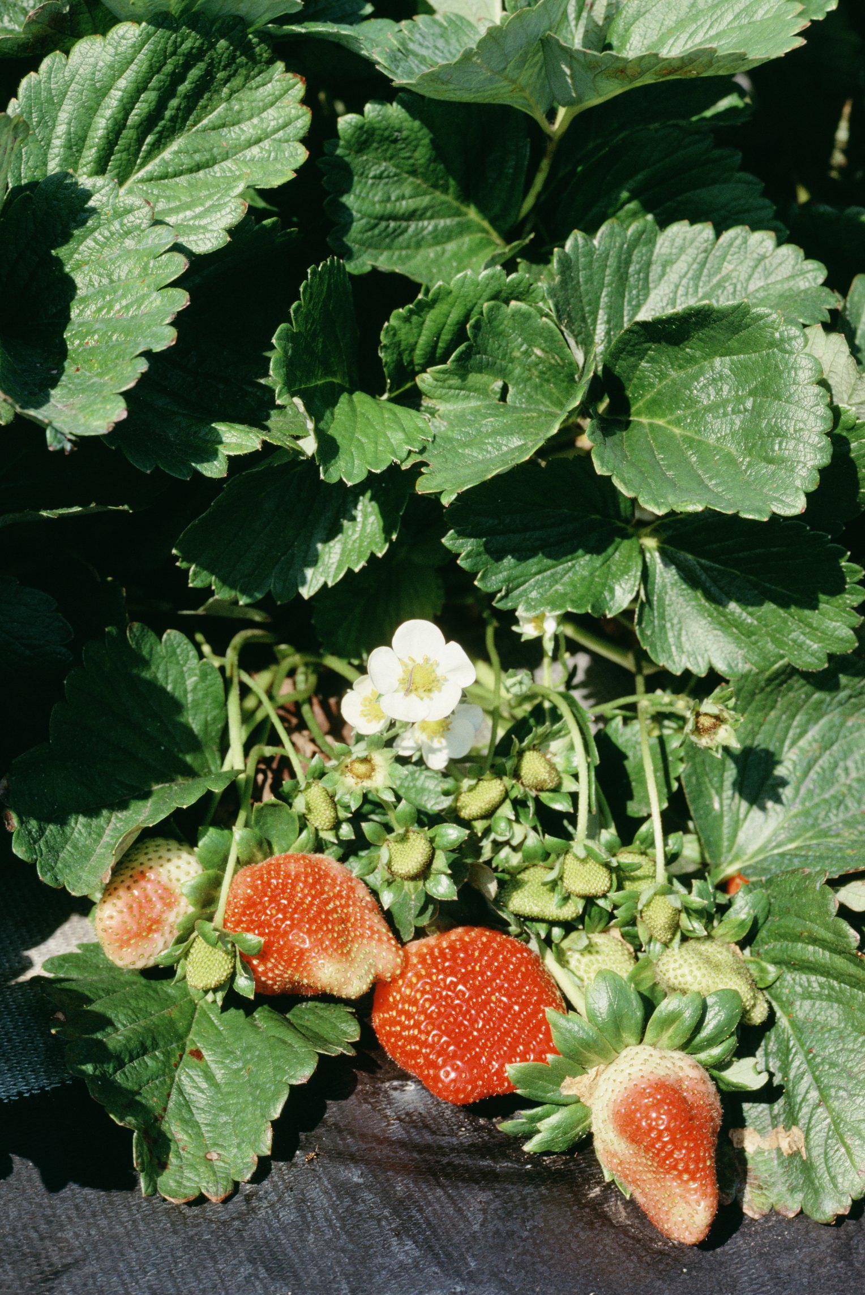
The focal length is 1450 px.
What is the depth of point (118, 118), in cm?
36.3
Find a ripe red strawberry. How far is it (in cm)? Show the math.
Location: (659, 1137)
Edges: (636, 1046), (690, 1243)
Span in the image = √((690 - 636)² + (1243 - 1046)²) = 204 px
Actual span ≈ 4.7 cm
Depth = focal length · actual span / span in the image = 1450 · 4.7 / 204 = 33.4 cm
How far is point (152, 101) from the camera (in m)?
0.365
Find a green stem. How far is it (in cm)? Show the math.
Location: (650, 774)
Edges: (637, 658), (663, 881)
Span in the image = √((663 - 637)² + (881 - 658)²) = 225 px
Actual span ≈ 6.1 cm
Depth = focal length · actual span / span in the image = 1450 · 6.1 / 225 = 39.3 cm
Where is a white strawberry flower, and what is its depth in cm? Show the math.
Location: (420, 674)
Edges: (402, 719), (437, 626)
Span in the image = √((437 - 402)² + (719 - 626)²) = 99 px
Actual span ≈ 2.6 cm
Depth = focal length · actual span / span in the image = 1450 · 2.6 / 99 = 38.1 cm
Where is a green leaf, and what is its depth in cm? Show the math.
Location: (168, 121)
Edges: (11, 105), (303, 133)
Span in the image = √((303 - 11)² + (133 - 105)²) = 293 px
Actual span ≈ 7.4 cm
Depth = focal length · actual span / span in the image = 1450 · 7.4 / 293 = 36.6 cm
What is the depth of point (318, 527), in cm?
39.2
